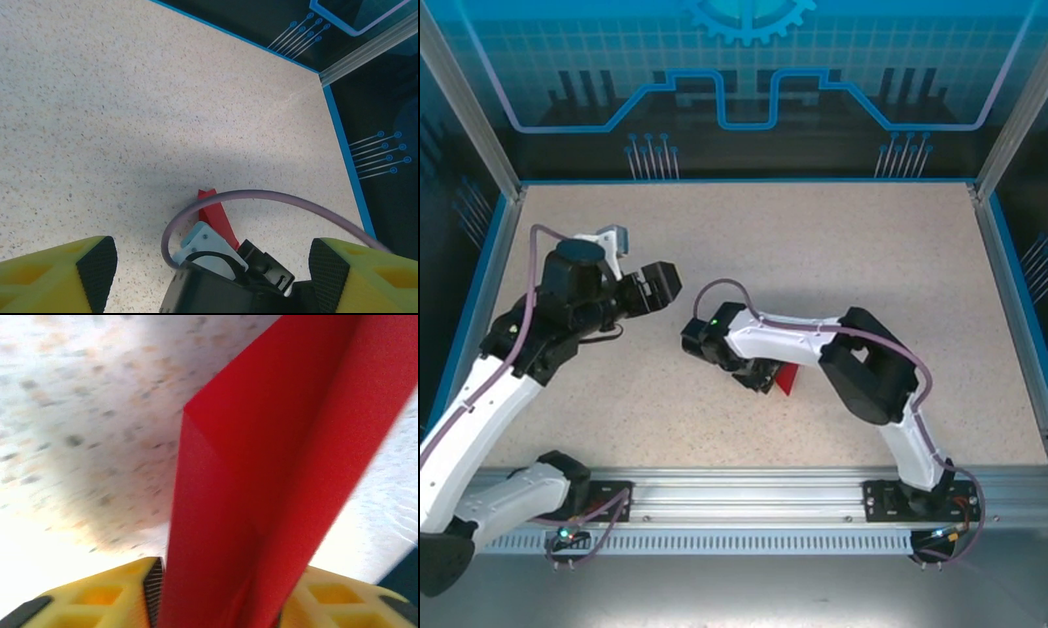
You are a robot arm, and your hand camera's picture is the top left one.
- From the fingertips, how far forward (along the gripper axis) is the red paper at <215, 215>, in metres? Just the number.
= 0.242
